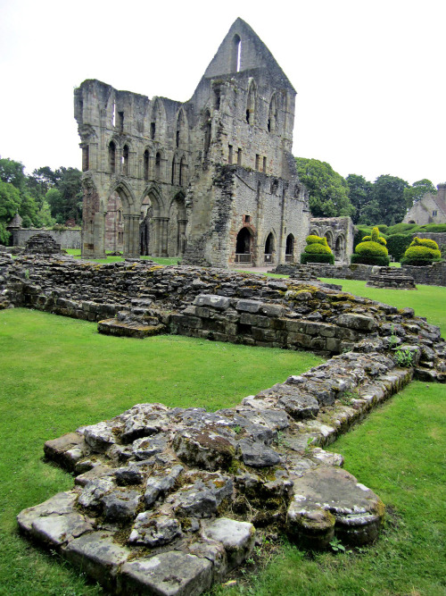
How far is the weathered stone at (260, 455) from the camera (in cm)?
330.1
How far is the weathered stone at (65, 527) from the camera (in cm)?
266.8
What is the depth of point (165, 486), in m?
2.885
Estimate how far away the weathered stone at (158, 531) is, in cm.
251.4
